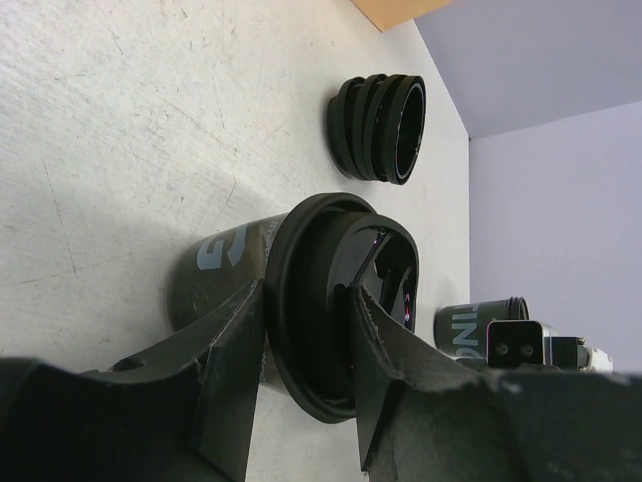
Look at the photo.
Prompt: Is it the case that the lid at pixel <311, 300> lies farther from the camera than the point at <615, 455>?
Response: yes

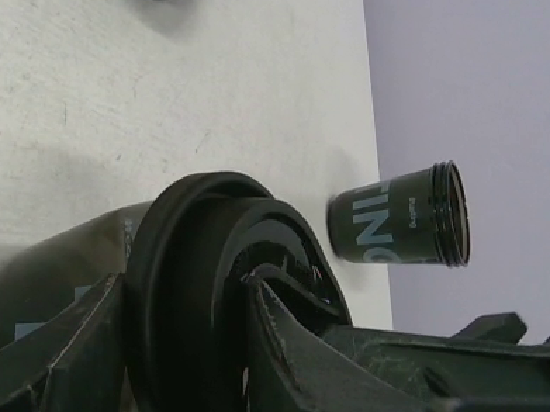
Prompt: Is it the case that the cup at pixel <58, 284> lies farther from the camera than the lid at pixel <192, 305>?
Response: yes

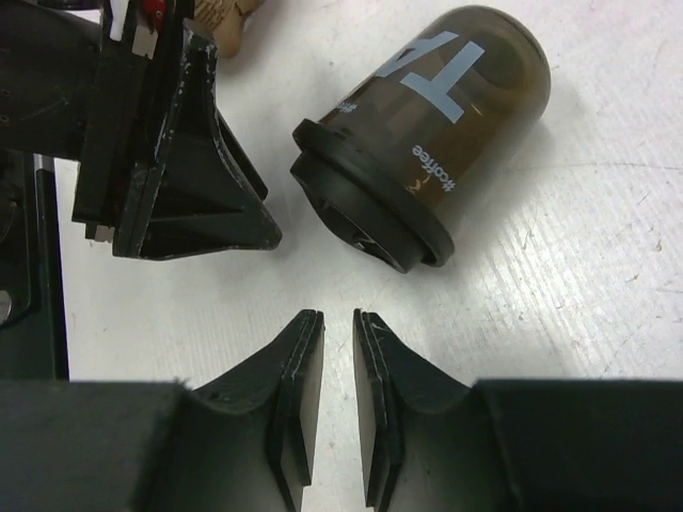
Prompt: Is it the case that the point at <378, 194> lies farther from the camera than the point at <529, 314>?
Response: no

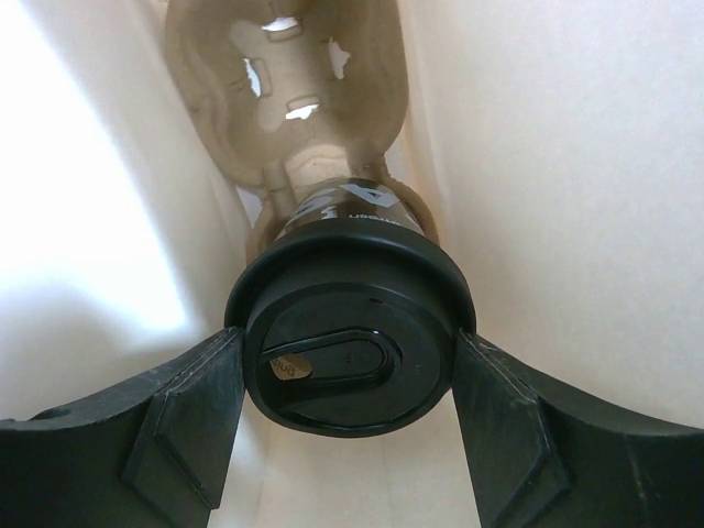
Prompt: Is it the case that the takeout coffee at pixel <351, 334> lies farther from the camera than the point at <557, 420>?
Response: yes

